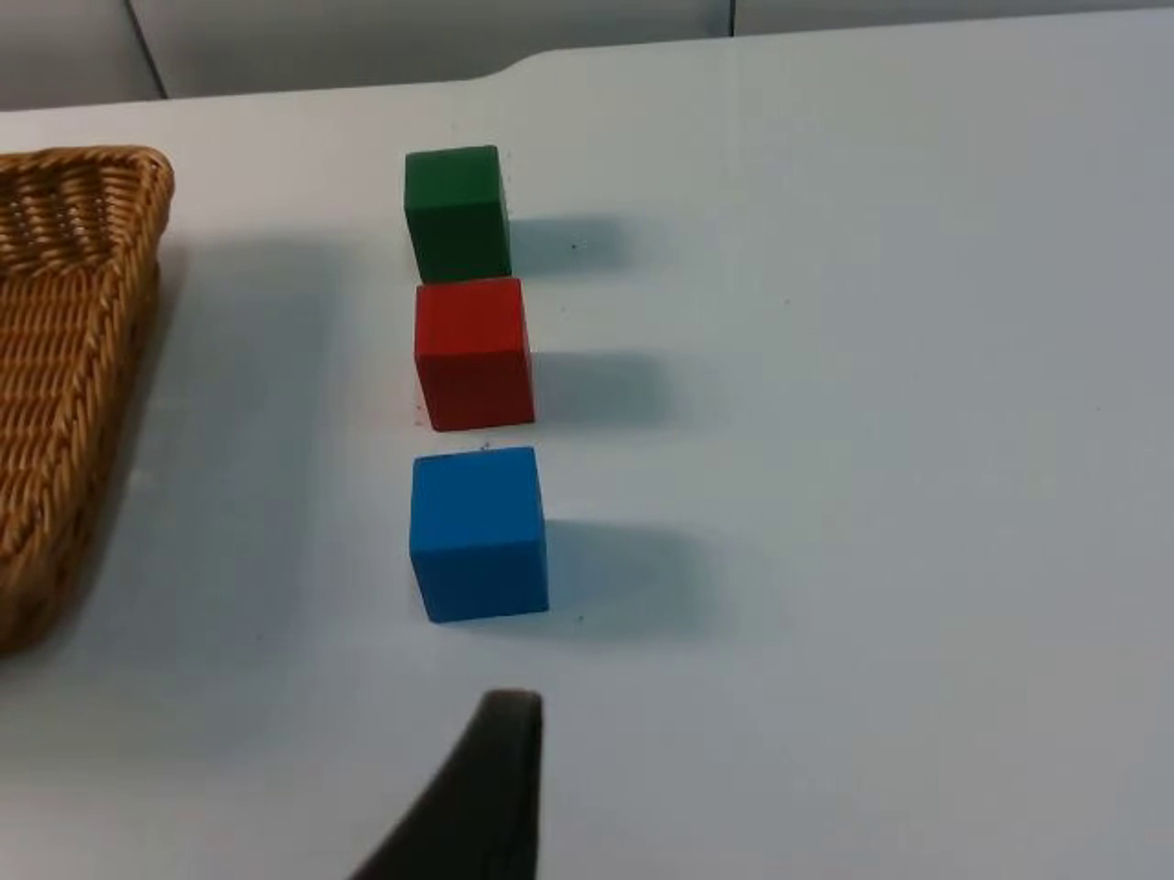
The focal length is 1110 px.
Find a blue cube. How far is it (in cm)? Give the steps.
Location: (479, 532)
Edge pixels: (467, 453), (485, 617)
Apparent size = √((485 − 467)² + (617 − 453)²) = 165 px
Physical size ≈ 6.7 cm
Depth = focal length × physical size ÷ apparent size = 1110 × 6.7 ÷ 165 = 45.1 cm
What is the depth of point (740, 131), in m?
0.643
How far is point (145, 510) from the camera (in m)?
0.497
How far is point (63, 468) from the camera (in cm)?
45.1
